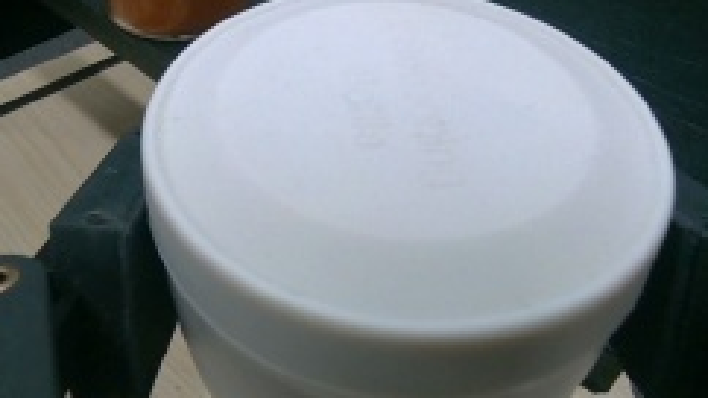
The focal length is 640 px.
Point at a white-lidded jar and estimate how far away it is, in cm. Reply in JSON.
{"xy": [408, 206], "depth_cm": 6.5}
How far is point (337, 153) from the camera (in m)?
0.07
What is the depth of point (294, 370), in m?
0.06
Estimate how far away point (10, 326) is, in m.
0.06
